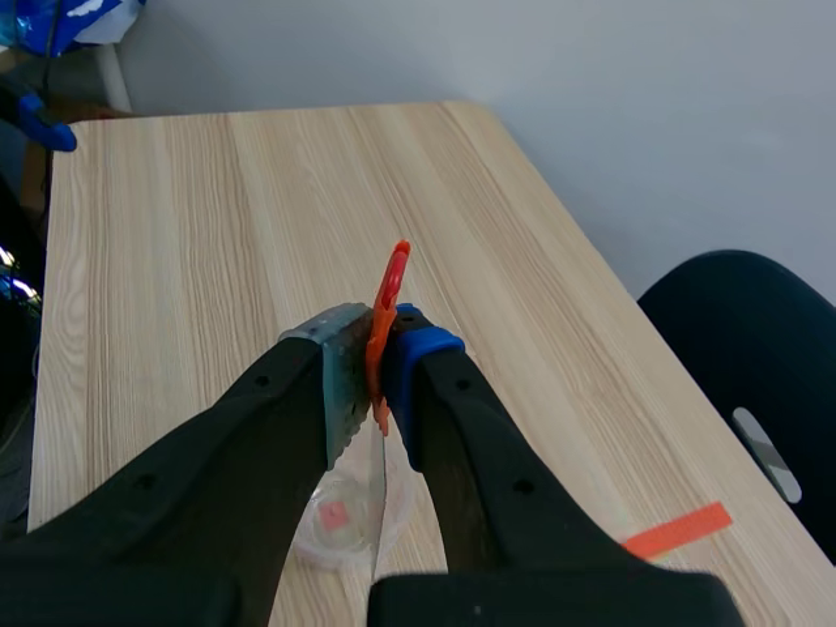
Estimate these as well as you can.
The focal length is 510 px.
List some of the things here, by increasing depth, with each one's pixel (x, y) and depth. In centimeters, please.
1. clear plastic cup: [335, 530]; 38.5 cm
2. red tape strip: [653, 542]; 41.8 cm
3. black chair: [750, 333]; 55.8 cm

